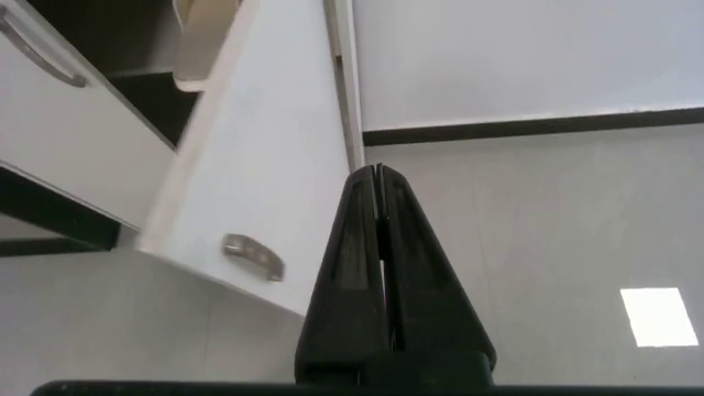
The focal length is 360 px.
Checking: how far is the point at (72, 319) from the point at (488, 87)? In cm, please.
approx 143.0 cm

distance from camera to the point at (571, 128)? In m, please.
It's roughly 1.093 m from the lens.

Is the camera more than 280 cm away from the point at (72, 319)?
No.

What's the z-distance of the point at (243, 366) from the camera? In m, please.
About 0.985 m from the camera.

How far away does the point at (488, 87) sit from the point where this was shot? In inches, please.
Looks like 39.4 in.

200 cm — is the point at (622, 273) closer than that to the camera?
Yes.

